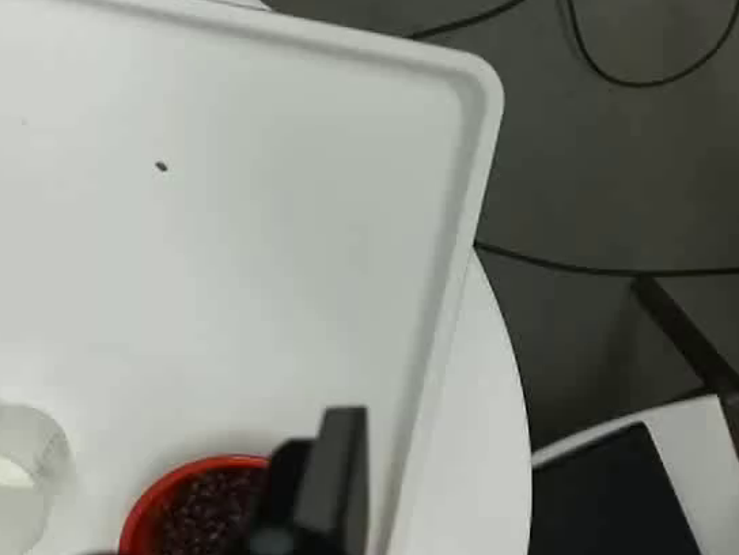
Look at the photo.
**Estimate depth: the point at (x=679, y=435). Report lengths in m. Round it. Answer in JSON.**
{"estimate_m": 1.05}

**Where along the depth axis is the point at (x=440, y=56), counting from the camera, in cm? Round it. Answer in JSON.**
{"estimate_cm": 64}

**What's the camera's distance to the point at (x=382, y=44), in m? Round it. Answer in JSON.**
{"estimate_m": 0.64}

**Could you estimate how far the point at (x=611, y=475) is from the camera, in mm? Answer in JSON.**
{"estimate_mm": 1055}

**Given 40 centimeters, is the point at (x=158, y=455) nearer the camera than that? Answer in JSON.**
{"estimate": false}

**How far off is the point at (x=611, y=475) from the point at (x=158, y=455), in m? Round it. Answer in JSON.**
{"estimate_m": 0.55}

